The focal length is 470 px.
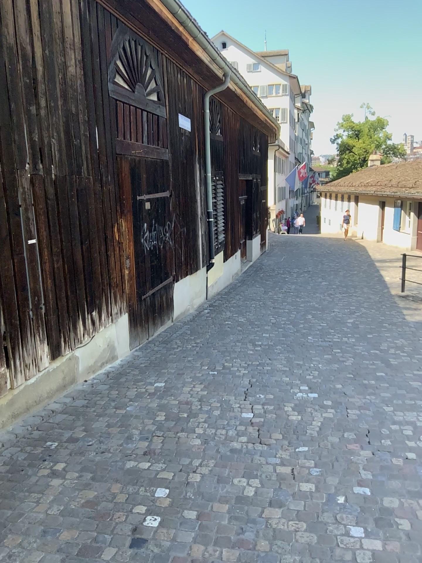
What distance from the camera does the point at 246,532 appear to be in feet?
8.09

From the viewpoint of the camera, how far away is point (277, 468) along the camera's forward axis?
3.12 m

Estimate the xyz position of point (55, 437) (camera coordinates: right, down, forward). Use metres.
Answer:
(-1.21, 1.22, 3.62)

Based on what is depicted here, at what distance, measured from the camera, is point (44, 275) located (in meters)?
4.20

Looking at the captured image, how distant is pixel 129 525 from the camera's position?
99.8 inches

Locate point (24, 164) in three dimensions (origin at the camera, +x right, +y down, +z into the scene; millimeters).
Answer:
(-1532, -937, 3830)

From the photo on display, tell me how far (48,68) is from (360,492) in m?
4.25

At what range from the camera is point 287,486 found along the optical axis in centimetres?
290

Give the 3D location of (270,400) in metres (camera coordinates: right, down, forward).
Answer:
(0.55, 1.12, 4.38)

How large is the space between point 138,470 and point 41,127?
9.80 ft

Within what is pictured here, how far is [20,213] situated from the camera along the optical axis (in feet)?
12.6

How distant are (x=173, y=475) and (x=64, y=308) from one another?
2.15m

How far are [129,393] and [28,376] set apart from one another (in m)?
1.01

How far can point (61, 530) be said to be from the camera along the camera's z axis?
2.50m

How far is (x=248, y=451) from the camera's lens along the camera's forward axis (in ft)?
11.1

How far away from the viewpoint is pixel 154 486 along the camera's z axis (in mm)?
2926
